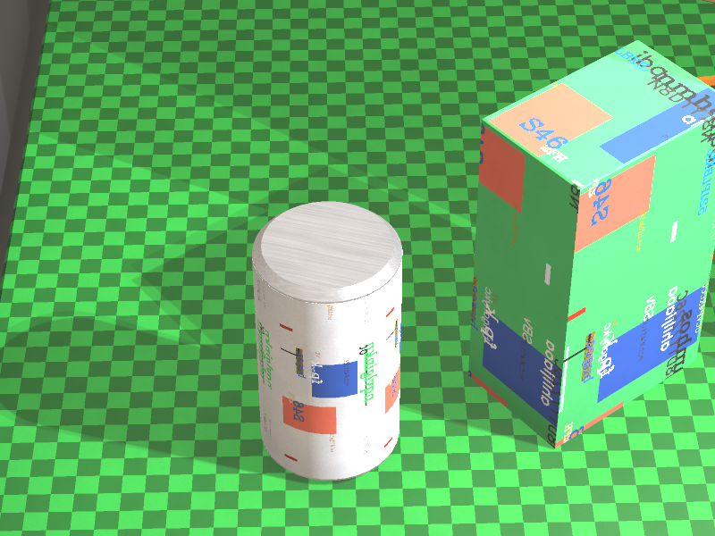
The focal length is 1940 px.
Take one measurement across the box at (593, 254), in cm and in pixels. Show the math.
True size ≈ 17.9 cm
Opposite edges: (585, 429), (604, 57)
Size in the image = √((604 − 585)² + (429 − 57)²) = 372 px
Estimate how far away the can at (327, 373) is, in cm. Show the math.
True size ≈ 13.3 cm
Opposite edges: (327, 201), (327, 480)
Size in the image = 480 − 201 = 279 px
Depth = focal length × true size / size in the image = 1940 × 13.3 / 279 = 92.5 cm
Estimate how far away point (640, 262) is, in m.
0.88
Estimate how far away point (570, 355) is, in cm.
88.6
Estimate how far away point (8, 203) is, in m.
1.11
